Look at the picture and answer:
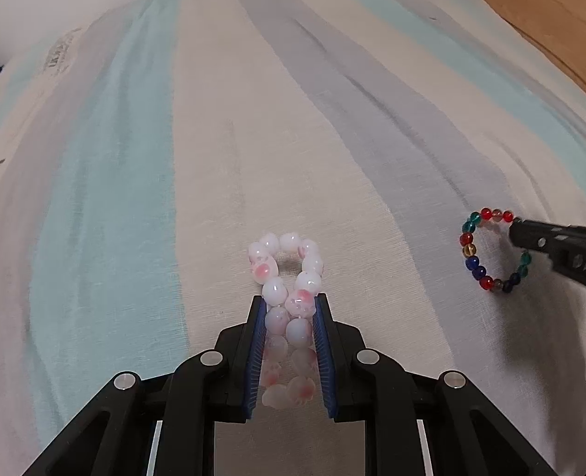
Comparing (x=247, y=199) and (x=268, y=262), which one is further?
(x=247, y=199)

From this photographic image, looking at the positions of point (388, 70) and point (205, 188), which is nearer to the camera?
point (205, 188)

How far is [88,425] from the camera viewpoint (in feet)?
0.14

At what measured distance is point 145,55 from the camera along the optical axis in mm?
376

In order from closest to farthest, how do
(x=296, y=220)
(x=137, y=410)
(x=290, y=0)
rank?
(x=137, y=410) < (x=296, y=220) < (x=290, y=0)

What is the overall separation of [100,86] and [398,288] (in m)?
0.49

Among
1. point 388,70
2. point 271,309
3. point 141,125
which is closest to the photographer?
point 271,309

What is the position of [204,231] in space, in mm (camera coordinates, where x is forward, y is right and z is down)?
(188, -60, -4)

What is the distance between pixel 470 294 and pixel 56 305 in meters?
0.30

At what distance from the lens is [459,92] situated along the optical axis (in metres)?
0.31

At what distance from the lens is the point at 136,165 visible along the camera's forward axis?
227 millimetres

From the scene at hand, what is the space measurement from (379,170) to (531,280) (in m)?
0.16

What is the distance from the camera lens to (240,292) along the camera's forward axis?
166 millimetres

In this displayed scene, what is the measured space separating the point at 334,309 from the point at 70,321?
18.0 cm

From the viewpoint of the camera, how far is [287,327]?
0.11 m

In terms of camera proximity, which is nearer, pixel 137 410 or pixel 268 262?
pixel 137 410

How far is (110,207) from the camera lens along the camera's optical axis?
201 mm

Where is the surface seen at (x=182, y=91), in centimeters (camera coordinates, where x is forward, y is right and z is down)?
(29.7, -13.5, -18.0)

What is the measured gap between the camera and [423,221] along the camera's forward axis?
0.632ft

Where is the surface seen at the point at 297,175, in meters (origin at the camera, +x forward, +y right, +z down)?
(0.215, 0.004, -0.048)

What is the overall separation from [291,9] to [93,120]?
46.4cm

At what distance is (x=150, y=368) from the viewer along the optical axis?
13.9cm

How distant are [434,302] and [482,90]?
368mm
